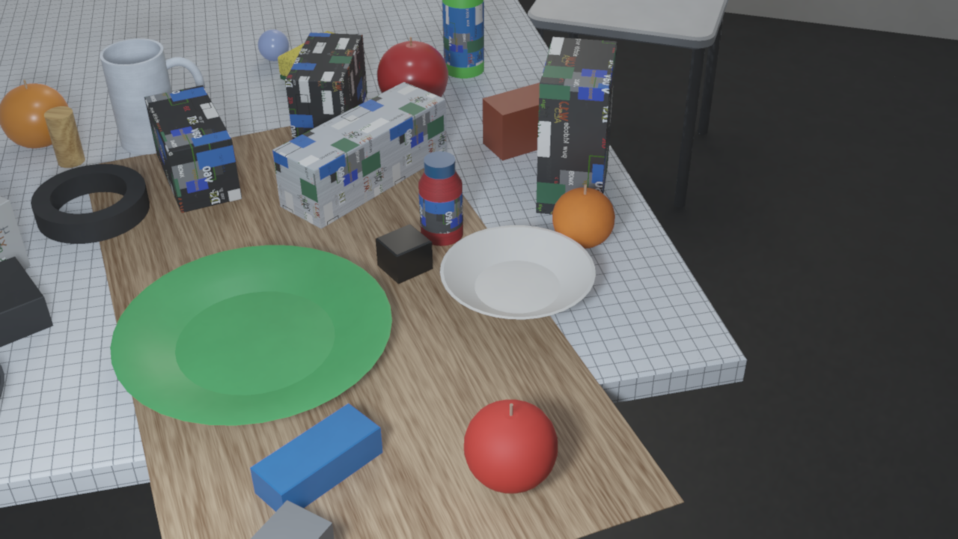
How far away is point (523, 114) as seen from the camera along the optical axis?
117.5 centimetres

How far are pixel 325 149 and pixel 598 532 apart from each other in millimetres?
1068

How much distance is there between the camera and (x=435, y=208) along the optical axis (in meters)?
1.041

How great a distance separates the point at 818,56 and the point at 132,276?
280.5 cm

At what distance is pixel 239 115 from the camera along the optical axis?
1282 mm

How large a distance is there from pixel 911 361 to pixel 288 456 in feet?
5.841

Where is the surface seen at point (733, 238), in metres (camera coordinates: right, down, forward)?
(0.613, -0.075, 2.603)

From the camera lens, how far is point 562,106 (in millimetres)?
1034

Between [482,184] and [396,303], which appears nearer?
[396,303]

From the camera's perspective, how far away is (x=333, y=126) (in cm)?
111.7

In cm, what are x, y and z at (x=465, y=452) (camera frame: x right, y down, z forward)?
(-1.0, 13.5, 79.7)

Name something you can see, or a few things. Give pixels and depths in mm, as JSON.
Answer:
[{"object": "box", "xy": [325, 80], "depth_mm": 1181}]

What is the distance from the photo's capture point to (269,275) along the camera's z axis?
3.330ft

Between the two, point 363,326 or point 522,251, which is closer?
point 363,326

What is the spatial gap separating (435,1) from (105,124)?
20.11 inches

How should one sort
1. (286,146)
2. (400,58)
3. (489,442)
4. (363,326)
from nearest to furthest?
1. (489,442)
2. (363,326)
3. (286,146)
4. (400,58)

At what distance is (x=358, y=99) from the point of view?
49.88 inches

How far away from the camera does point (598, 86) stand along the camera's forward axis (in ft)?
3.335
